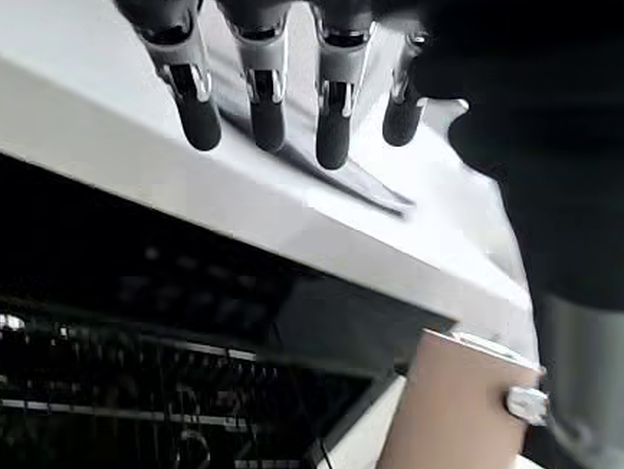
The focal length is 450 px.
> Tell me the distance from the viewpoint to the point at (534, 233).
3.4 inches
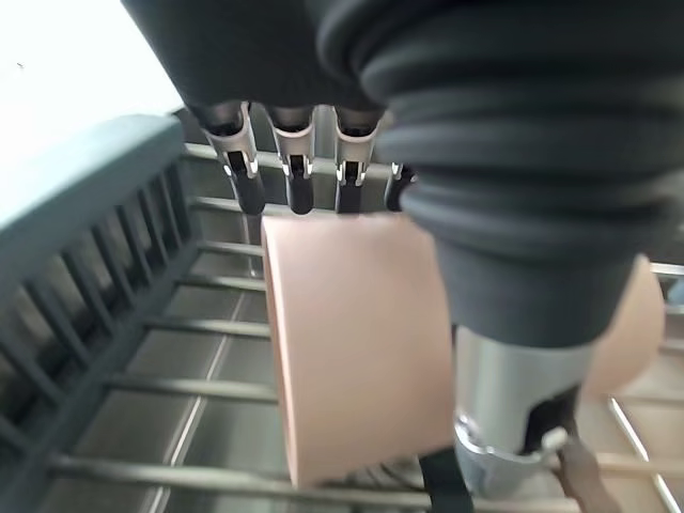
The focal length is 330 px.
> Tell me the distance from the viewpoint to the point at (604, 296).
2.1 inches
